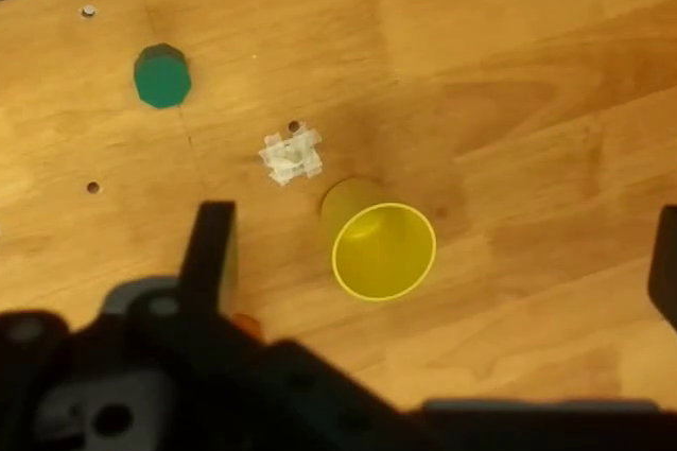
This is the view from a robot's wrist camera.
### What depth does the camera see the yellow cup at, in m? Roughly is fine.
Around 0.64 m.

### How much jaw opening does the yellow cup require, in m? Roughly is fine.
Roughly 0.09 m.

